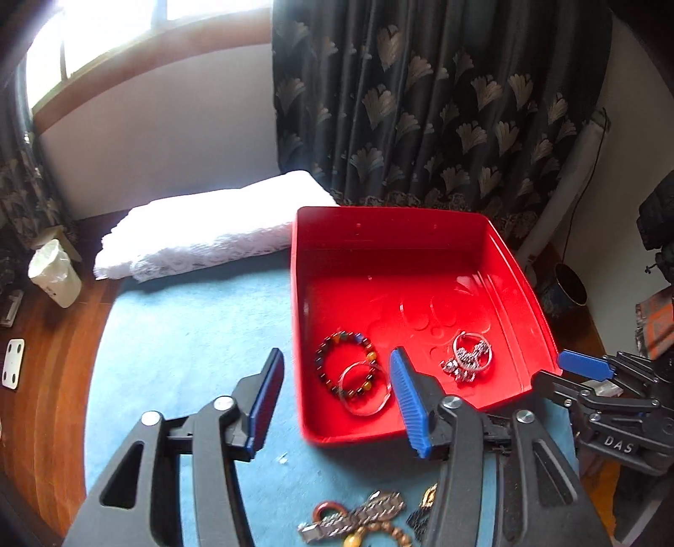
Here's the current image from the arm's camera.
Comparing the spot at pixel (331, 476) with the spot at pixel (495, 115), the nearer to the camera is the spot at pixel (331, 476).
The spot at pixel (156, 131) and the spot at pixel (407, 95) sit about 89.4 cm from each other.
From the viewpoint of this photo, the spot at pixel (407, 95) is 59.2 cm away.
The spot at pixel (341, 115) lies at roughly 62.7 cm from the camera.
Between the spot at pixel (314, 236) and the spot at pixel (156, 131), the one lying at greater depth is the spot at pixel (156, 131).
